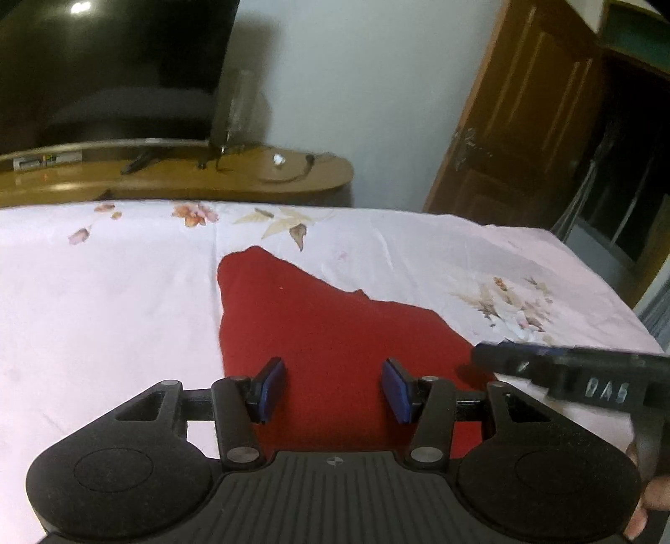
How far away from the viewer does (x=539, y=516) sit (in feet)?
0.116

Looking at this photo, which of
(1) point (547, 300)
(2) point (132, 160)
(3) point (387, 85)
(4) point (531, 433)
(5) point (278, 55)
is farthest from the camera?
(3) point (387, 85)

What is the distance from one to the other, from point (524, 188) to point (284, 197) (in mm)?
1262

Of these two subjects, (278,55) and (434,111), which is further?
(434,111)

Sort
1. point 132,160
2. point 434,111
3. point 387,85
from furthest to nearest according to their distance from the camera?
point 434,111 > point 387,85 > point 132,160

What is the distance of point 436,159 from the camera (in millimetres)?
1282

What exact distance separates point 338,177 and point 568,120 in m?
1.283

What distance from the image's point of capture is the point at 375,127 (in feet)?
3.648

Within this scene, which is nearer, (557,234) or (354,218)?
(354,218)

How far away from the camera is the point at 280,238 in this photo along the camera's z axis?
407mm

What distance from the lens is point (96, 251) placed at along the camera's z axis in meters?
0.289

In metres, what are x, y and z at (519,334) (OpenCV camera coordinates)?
(0.265, 0.067, 0.389)

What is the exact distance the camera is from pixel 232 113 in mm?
815

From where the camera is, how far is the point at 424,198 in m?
1.406

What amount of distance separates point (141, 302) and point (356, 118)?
107.7 cm

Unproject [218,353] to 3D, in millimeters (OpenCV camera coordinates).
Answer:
(-100, 55, 251)

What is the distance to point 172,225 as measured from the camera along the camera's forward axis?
369 millimetres

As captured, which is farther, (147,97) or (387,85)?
(387,85)

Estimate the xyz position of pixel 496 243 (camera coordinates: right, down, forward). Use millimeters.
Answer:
(357, -100, 625)

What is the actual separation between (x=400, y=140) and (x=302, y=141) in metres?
0.416

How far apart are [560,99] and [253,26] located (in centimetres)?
136.4

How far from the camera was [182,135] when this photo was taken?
2.294 feet

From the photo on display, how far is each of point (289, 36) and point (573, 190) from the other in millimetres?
2817
